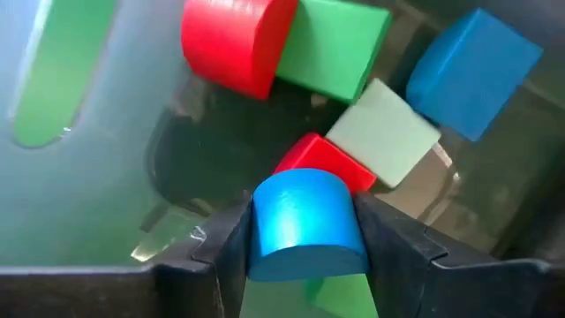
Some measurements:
the point at (83, 72) camera distance = 12.3 centimetres.
depth reading for the point at (326, 29) = 9.8 centimetres.
nearest to cam (the point at (299, 262)|the point at (400, 38)) = The point at (299, 262).
camera range to the red block at (235, 40) = 9.1 centimetres.
depth at the pale green block at (383, 132) = 11.1 centimetres.
closer one (the point at (342, 286), the point at (317, 198)) = The point at (317, 198).
the point at (155, 81) distance to camera = 12.6 centimetres.
